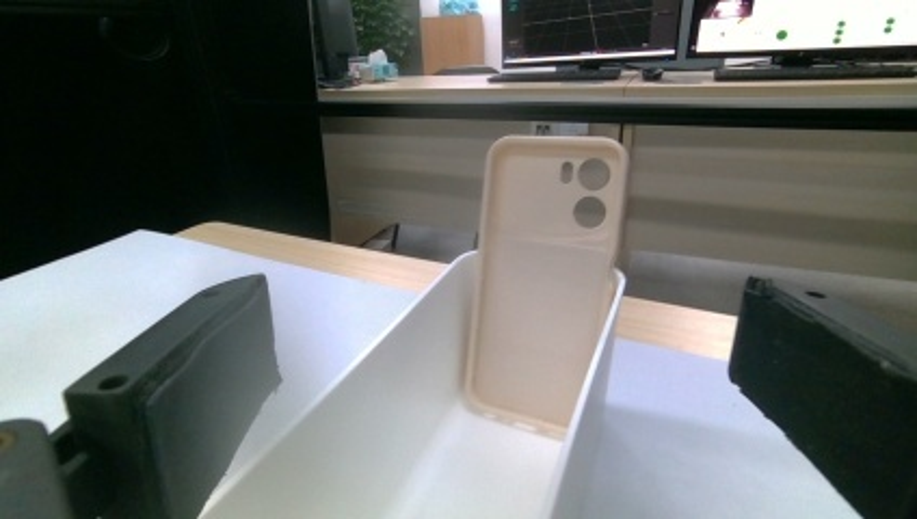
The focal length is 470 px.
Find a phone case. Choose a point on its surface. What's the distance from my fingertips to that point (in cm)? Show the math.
Where the fingertips would meet: pixel (494, 294), depth ≈ 11.2 cm
Phone case: pixel (552, 210), depth ≈ 26.9 cm
Ahead = object depth - fingertip depth = 26.9 - 11.2 = 15.7 cm
Right of the fingertips ≈ 4.6 cm
Down from the fingertips ≈ -3.6 cm
Total distance = √(ahead² + right² + down²) = √(15.7² + 4.6² + (-3.6)²) = 16.8 cm
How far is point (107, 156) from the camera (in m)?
1.325
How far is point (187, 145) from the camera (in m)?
1.519
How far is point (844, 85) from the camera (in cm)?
105.2
